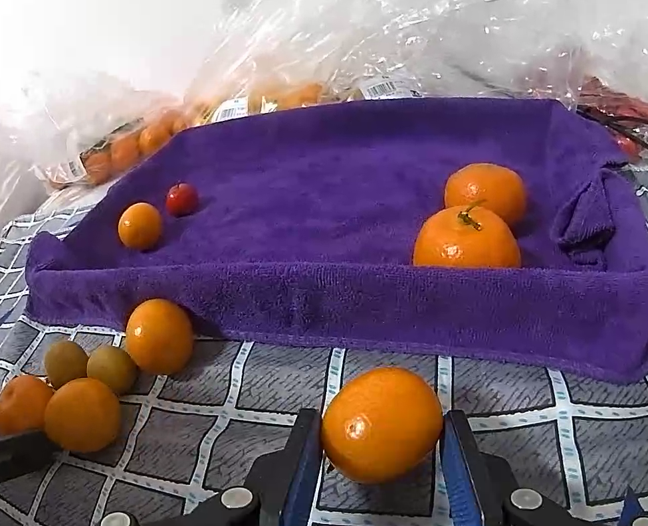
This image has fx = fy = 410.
Pixel (x=254, y=284) or pixel (x=561, y=284): which one is farther away from the camera? -> pixel (x=254, y=284)
Checking: how far is pixel (x=282, y=73) from my camera right now in centimetres? Number only. -> 38.5
State how much farther from the camera pixel (x=527, y=222) is than pixel (x=565, y=305). In centimetres, please. Number only. -> 7.3
What depth does the camera see pixel (x=588, y=465) at in centimetres? Number only. -> 9.4
How much distance separates the camera from pixel (x=309, y=228) in centimetres? Number only. -> 23.1
How far is pixel (x=254, y=284) away from pixel (x=527, y=222) in centimetres? Number only. -> 14.0
